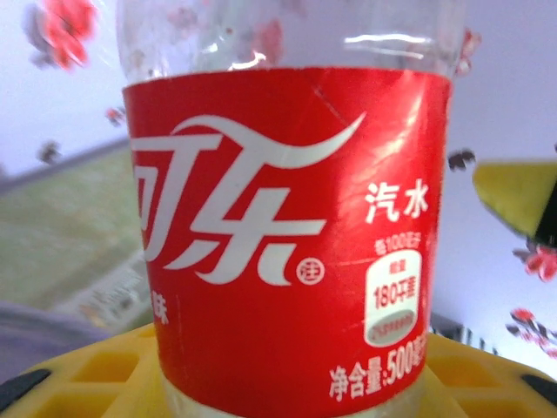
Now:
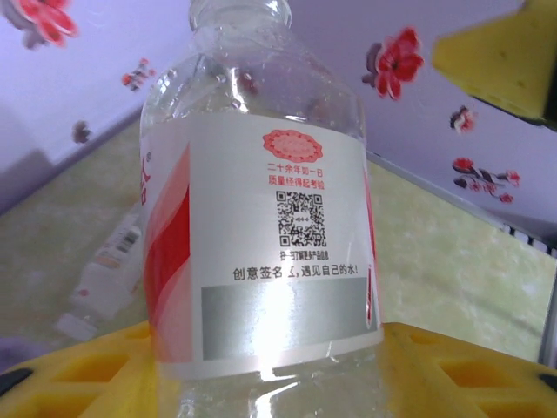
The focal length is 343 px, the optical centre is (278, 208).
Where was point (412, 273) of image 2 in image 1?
hidden
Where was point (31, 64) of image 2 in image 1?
[31, 78]
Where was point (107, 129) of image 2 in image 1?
[75, 154]
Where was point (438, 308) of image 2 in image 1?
hidden
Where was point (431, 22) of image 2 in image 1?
hidden
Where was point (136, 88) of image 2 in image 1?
[117, 124]
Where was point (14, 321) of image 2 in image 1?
out of view
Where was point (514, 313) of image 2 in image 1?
hidden
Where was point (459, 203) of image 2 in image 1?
hidden
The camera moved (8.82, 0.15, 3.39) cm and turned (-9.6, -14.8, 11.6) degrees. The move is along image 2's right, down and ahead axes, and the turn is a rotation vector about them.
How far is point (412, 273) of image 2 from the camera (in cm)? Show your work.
In image 1: hidden, so can't triangulate
Depth by eye ≈ 48.6 cm
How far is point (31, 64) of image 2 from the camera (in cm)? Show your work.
In image 1: (31, 78)
Lens distortion: small
With the camera's turn undone = (31, 78) rotated by (9.6, 14.8, -11.6) degrees = (112, 74)
Disparity in x = 112 - 31 = 81 px
Pixels from centre = 112 - 278 = -166 px
Depth = (focal length * move right - pixels from centre * move ahead) / disparity = (343 * 8.82 - (-166) * 3.39) / 81 = (3025.26 - (-562.74)) / 81 = 3588 / 81 = 44.3 cm
